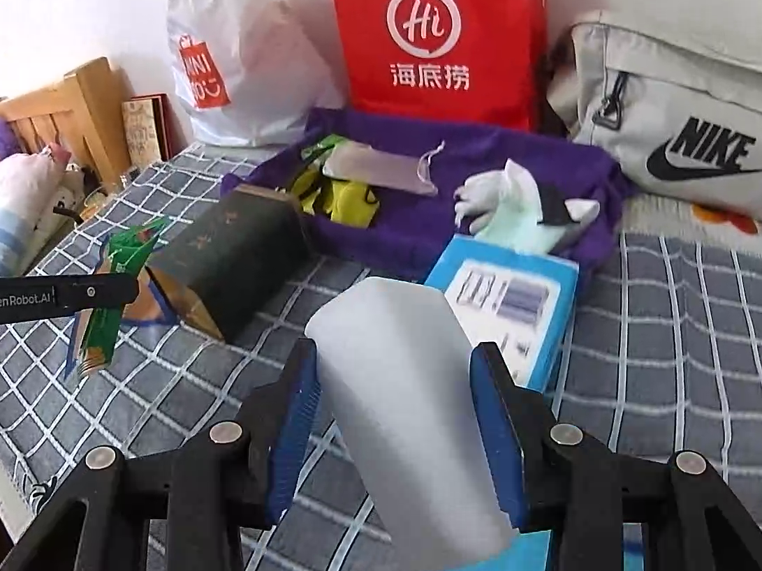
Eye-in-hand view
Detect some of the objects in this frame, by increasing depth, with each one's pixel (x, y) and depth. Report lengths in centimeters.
- blue and white box: [523, 304]; 23.7 cm
- dark green box: [216, 273]; 28.7 cm
- white glove: [505, 205]; 34.0 cm
- purple cloth: [408, 233]; 37.6 cm

